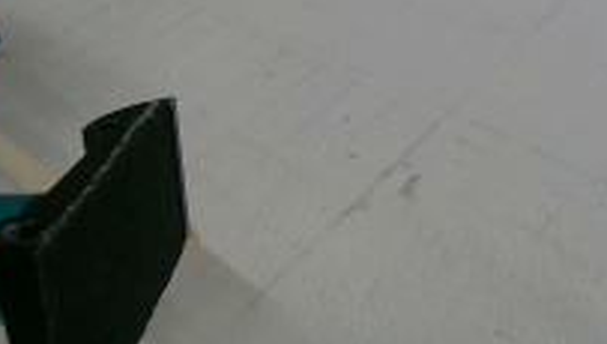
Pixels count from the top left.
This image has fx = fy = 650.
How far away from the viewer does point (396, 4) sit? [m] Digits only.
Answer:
0.293
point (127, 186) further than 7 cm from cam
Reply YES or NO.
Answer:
YES
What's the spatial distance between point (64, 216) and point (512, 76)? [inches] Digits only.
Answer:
8.3
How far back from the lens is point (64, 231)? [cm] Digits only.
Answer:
7.1
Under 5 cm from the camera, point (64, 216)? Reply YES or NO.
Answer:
NO
